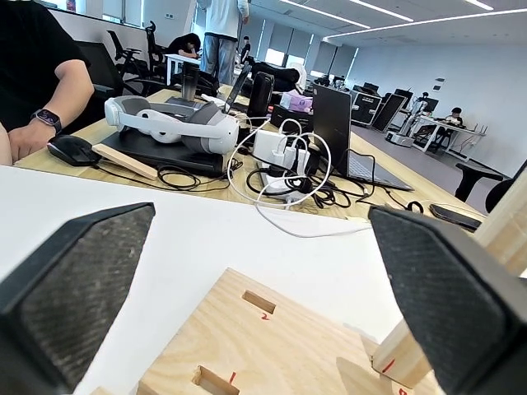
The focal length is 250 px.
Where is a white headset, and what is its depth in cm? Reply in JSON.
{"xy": [209, 132], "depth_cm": 53.3}
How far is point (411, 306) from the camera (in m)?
0.071
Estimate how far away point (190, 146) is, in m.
0.561
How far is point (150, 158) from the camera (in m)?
0.524
